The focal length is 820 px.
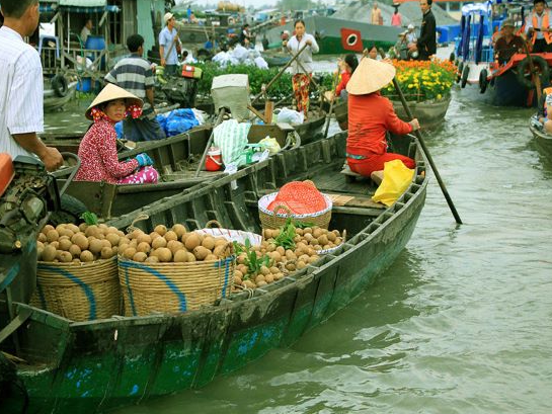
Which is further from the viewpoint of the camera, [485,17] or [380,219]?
[485,17]

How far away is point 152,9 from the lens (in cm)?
2491

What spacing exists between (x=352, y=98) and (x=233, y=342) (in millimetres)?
3725

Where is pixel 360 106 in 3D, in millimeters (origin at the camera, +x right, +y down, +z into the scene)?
(789, -942, 7726)

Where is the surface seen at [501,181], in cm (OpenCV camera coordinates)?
(301, -34, 1099)

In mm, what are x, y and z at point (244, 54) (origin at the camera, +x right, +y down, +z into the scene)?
(-946, -4607, 24734)

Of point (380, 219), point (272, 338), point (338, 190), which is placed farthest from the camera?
point (338, 190)

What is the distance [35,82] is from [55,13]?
17.9 metres

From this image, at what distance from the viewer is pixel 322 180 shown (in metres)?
8.48

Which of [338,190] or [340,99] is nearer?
[338,190]

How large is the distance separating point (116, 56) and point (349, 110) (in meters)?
15.4

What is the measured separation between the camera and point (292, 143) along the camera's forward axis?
29.9 ft

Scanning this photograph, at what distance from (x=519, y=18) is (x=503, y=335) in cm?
1383

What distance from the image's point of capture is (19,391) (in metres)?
3.86

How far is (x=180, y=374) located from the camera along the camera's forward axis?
4490 mm

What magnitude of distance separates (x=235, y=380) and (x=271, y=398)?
0.25 m

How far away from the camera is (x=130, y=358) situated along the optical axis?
4155 mm

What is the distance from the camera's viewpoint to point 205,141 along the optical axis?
974 centimetres

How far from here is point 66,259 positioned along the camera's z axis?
4.30 metres

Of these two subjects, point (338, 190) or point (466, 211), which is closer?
point (338, 190)

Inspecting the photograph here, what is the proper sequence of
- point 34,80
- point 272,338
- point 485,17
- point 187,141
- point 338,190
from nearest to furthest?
point 34,80 < point 272,338 < point 338,190 < point 187,141 < point 485,17

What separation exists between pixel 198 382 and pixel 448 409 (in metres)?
1.52

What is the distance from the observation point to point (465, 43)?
19.7 metres
